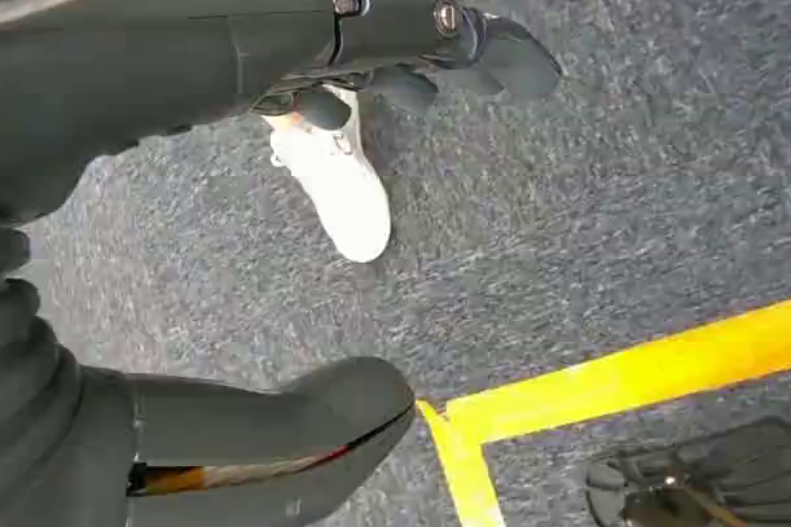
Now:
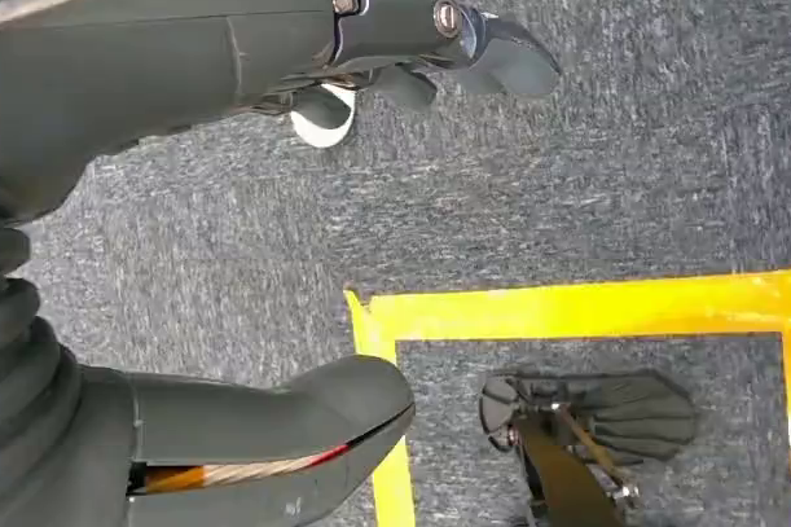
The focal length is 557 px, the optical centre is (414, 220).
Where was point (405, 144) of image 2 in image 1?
[446, 239]
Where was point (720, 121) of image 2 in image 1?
[753, 137]
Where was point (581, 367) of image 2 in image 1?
[688, 431]
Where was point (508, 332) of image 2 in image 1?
[596, 409]
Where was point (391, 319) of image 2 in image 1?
[471, 422]
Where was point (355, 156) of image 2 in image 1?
[400, 262]
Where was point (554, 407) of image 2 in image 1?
[670, 482]
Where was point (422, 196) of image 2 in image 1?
[474, 286]
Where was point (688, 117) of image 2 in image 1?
[718, 142]
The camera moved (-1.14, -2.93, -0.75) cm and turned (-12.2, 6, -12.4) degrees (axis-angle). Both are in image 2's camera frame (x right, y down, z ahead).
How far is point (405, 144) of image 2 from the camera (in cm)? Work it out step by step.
In image 1: (446, 239)
Lens distortion: small
Corrected for the turn = (446, 239) rotated by (12.2, -6, 12.4) degrees = (396, 120)
Shift in y = 120 - 144 = -24 px
Pixels from centre = 120 - 220 = -100 px
Depth = (focal length × move down - pixels from centre × move ahead) / shift = (557 × (-2.93) - (-100) × (-0.75)) / (-24) = (-1632.01 - 75) / (-24) = -1707.01 / (-24) = 71.1 cm
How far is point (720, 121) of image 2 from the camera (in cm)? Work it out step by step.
In image 1: (753, 137)
Lens distortion: small
Corrected for the turn = (753, 137) rotated by (12.2, -6, 12.4) degrees = (712, 89)
Shift in y = 89 - 121 = -32 px
Pixels from centre = 89 - 220 = -131 px
Depth = (focal length × move down - pixels from centre × move ahead) / shift = (557 × (-2.93) - (-131) × (-0.75)) / (-32) = (-1632.01 - 98.25) / (-32) = -1730.26 / (-32) = 54.1 cm
